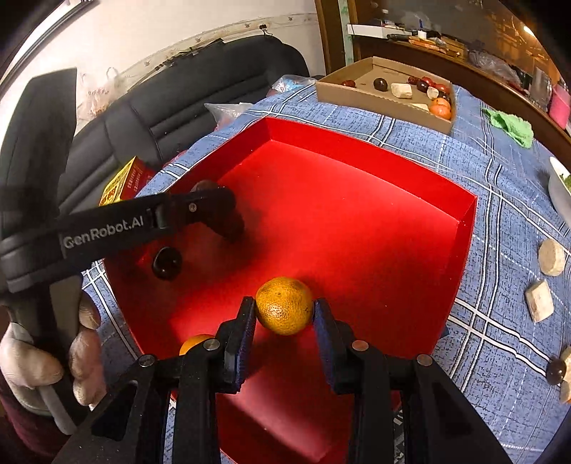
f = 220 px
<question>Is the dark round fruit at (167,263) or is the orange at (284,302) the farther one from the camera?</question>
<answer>Farther: the dark round fruit</answer>
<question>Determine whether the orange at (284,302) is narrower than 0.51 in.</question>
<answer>nope</answer>
